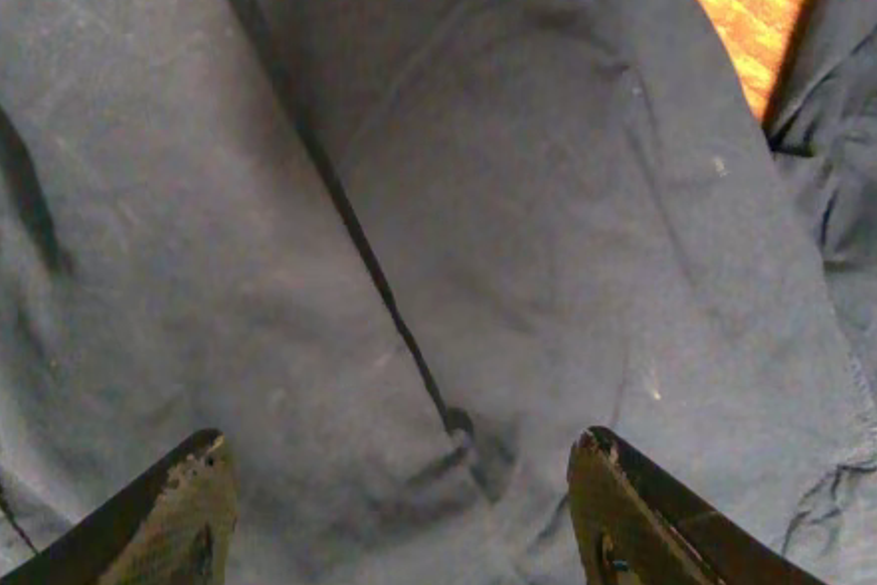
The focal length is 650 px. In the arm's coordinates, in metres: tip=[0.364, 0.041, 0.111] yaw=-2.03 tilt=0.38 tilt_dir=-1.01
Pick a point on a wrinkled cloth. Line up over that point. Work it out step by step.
Wrinkled cloth: at (362, 174)
Where the gripper would land: (327, 290)
Gap right in the picture ≈ 0.012 m
Gap up in the picture ≈ 0.037 m
Picture right, in the arm's axes = (cos(yaw), sin(yaw)) = (cos(-2.03), sin(-2.03)) = (-0.443, -0.896)
Picture up, in the arm's axes = (-sin(yaw), cos(yaw)) = (0.896, -0.443)
Move = gap right · picture right + gap up · picture up = 0.012 · (-0.443, -0.896) + 0.037 · (0.896, -0.443) = (0.028, -0.027) m
Goal = tip + move = (0.364, 0.041) + (0.028, -0.027) = (0.392, 0.014) m
Distance to move = √(0.028² + (-0.027)²) = 0.039 m
Already lined up (within 0.02 m)? 0.039 ≥ 0.02, so no
